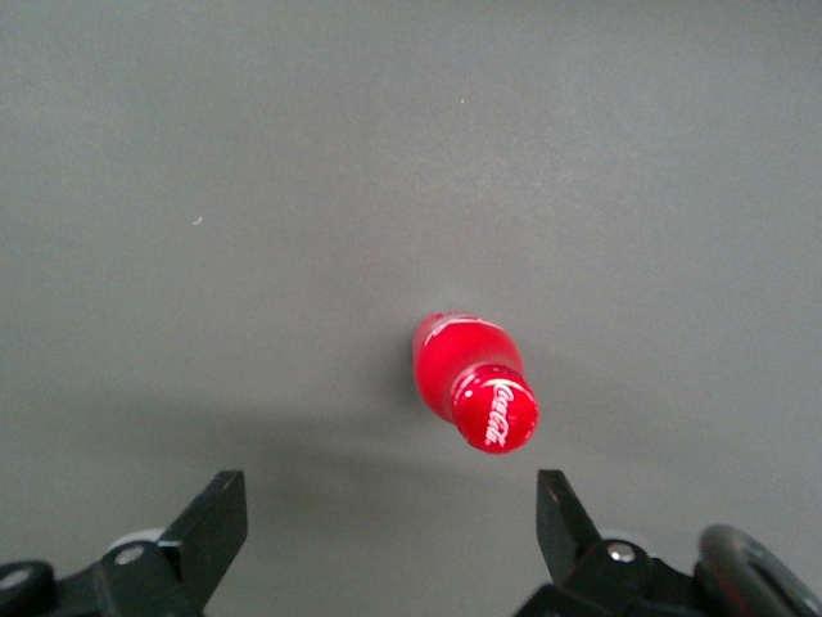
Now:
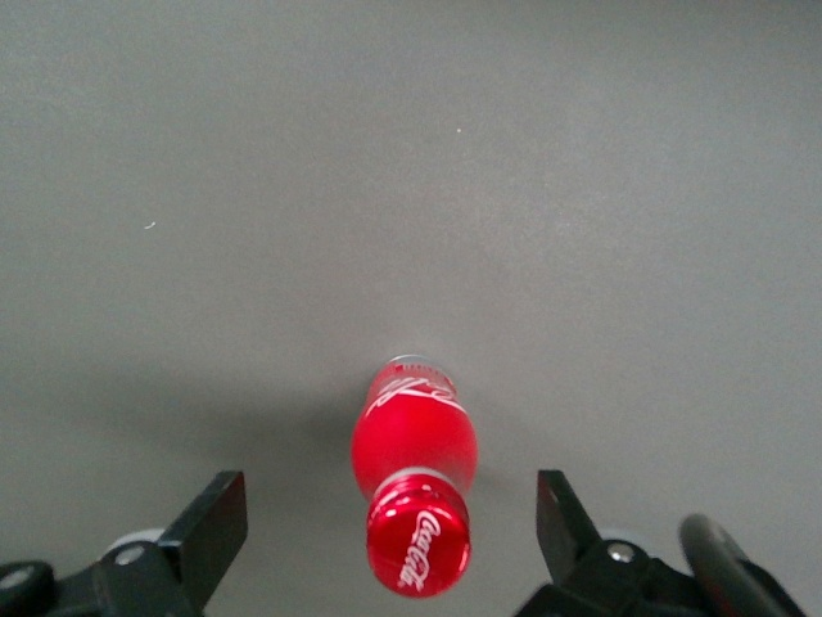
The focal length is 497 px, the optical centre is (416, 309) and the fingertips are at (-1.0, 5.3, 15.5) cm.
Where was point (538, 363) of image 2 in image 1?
[559, 301]
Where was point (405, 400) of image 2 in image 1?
[456, 326]
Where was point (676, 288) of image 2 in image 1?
[674, 218]
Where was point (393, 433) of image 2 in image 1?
[453, 348]
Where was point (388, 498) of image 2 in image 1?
[465, 384]
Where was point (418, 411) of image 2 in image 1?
[469, 331]
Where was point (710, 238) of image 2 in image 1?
[700, 169]
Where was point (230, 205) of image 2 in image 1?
[266, 193]
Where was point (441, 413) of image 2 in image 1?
[489, 329]
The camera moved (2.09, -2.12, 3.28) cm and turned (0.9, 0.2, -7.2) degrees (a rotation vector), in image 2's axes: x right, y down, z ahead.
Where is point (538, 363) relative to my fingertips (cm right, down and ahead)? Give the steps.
Same point in image 1: (559, 301)
Lens distortion: small
Corrected for the turn = (559, 301) rotated by (-0.9, -0.2, 7.2) degrees = (557, 327)
Disparity in y = 327 - 363 = -36 px
Pixels from centre = 327 - 309 = 18 px
Depth = (focal length * move down - pixels from centre * move ahead) / disparity = (497 * (-2.12) - 18 * 3.28) / (-36) = (-1053.64 - 59.04) / (-36) = -1112.68 / (-36) = 30.9 cm
Right of the camera = (x - centre x) * depth / focal length = (538 - 416) * 30.9 / 497 = 7.6 cm
Down from the camera = (y - centre y) * depth / focal length = (363 - 309) * 30.9 / 497 = 3.4 cm
From the fingertips = (right, down, depth) - fingertips = (7.6, 3.4, 30.9) - (-1.0, 5.3, 15.5) = (8.6, -1.9, 15.4) cm
Between the fingers? no
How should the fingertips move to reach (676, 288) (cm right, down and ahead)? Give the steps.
Same point in image 1: (674, 218)
Lens distortion: small
Corrected for the turn = (674, 218) rotated by (-0.9, -0.2, 7.2) degrees = (680, 259)
Disparity in y = 259 - 288 = -29 px
Pixels from centre = 259 - 309 = -50 px
Depth = (focal length * move down - pixels from centre * move ahead) / disparity = (497 * (-2.12) - (-50) * 3.28) / (-29) = (-1053.64 - (-164)) / (-29) = -889.64 / (-29) = 30.7 cm
Right of the camera = (x - centre x) * depth / focal length = (676 - 416) * 30.7 / 497 = 16.1 cm
Down from the camera = (y - centre y) * depth / focal length = (288 - 309) * 30.7 / 497 = -1.3 cm
From the fingertips = (right, down, depth) - fingertips = (16.1, -1.3, 30.7) - (-1.0, 5.3, 15.5) = (17.1, -6.6, 15.2) cm
Between the fingers? no
